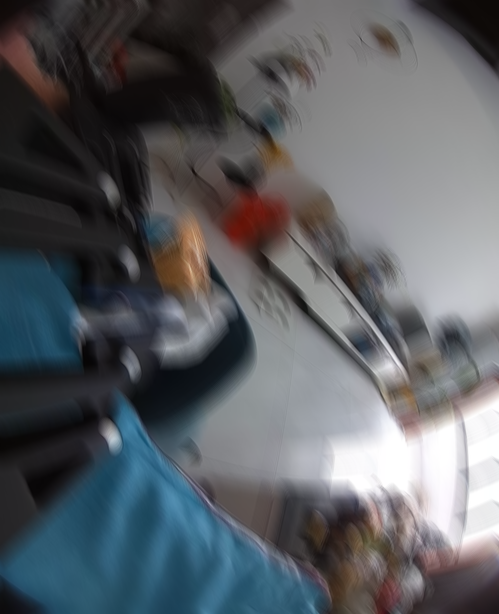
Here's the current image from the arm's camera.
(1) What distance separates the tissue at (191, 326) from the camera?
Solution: I'd say 0.13 m.
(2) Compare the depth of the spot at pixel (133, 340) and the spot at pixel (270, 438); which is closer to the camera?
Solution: The spot at pixel (133, 340) is the nearer one.
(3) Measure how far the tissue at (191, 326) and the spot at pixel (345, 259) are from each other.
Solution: That's roughly 1.67 m.
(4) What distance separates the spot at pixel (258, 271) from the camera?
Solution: 1.55 m, roughly.
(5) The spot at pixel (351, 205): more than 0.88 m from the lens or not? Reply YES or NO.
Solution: YES
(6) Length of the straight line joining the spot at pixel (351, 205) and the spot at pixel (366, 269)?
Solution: My estimate is 0.49 m.
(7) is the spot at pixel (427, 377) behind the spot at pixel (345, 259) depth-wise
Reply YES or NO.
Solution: YES
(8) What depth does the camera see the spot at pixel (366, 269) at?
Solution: That's 1.55 m.
